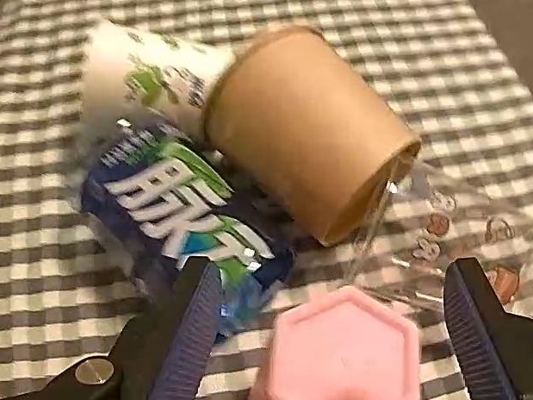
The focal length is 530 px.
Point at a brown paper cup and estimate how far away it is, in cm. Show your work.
Position in the image: (289, 110)
Opposite edges: (258, 181), (358, 75)
Apparent size = sqrt((358 - 258)^2 + (181 - 75)^2) = 146 px
Actual size ≈ 7.2 cm
Depth = focal length * actual size / apparent size = 530 * 7.2 / 146 = 26.1 cm
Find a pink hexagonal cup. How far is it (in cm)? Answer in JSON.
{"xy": [337, 383], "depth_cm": 15.1}
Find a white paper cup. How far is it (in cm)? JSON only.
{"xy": [132, 68], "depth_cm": 26.7}
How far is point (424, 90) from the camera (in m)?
0.360
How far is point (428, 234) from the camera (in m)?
0.221
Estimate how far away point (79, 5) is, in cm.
38.3
